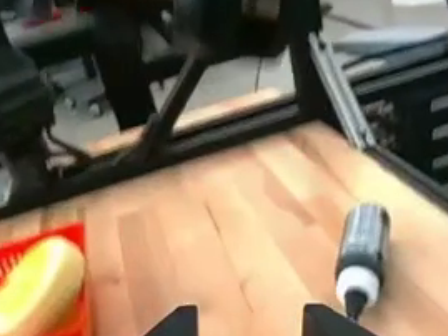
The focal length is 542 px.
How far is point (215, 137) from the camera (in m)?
0.671
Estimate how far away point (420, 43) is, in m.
0.761
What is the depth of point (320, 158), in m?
0.594
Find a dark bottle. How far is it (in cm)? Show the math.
Pixel: (362, 256)
Edge pixels: (339, 258), (384, 264)
Size in pixels = √((384 - 339)² + (264 - 258)²) = 45 px
Real size ≈ 3.1 cm
Distance = focal length · real size / size in pixels = 542 · 3.1 / 45 = 37.3 cm
